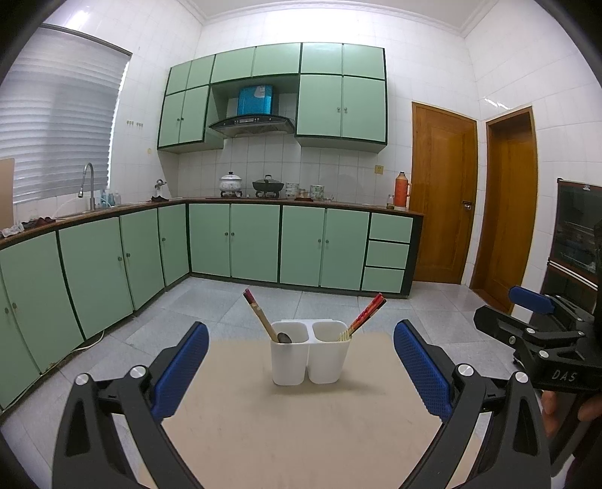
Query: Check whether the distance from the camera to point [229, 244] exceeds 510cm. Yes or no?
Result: No.
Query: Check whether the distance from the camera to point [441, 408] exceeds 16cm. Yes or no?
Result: No.
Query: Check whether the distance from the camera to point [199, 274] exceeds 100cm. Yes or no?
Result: Yes.
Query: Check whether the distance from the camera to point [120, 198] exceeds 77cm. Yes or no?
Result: Yes.
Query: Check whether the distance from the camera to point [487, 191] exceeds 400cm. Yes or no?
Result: No.
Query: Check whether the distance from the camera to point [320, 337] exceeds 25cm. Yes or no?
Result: Yes.
